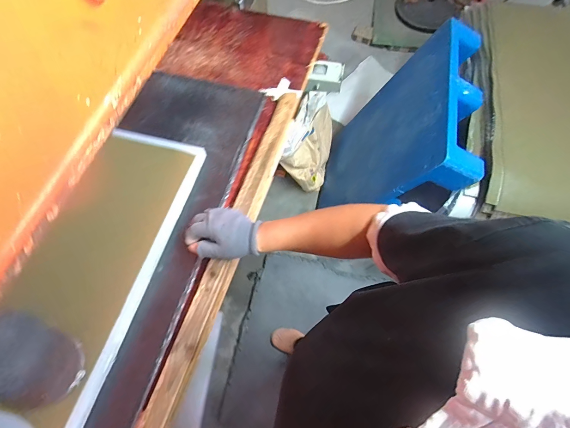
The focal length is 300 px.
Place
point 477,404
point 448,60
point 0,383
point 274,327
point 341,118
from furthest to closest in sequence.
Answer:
point 341,118
point 274,327
point 448,60
point 0,383
point 477,404

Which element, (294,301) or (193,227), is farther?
(294,301)

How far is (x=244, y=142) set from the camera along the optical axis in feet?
2.06

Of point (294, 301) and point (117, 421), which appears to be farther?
point (294, 301)

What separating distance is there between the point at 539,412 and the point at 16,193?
51.2 centimetres

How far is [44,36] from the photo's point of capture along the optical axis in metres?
0.36

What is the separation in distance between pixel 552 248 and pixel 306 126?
1150mm

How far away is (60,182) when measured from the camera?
0.41 meters

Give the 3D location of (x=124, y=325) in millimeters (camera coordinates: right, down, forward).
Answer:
(-251, 174, 478)

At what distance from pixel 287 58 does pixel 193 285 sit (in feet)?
1.86

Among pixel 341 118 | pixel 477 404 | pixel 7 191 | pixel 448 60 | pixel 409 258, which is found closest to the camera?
pixel 477 404

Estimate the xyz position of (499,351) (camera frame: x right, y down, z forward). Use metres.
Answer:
(0.118, 0.076, 0.168)

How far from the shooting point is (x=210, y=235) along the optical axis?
0.47 meters

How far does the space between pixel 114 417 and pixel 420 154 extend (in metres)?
0.86

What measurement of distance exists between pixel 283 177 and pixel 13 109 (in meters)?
1.24

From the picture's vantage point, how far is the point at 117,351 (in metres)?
0.46

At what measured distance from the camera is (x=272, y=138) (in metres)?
0.61

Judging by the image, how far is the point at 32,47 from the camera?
0.35 meters

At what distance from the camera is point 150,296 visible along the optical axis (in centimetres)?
50.7

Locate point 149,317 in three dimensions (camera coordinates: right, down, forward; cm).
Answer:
(-22.3, 17.1, 50.3)

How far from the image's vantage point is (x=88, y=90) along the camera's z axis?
16.87 inches

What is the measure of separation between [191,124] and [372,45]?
1.79 metres
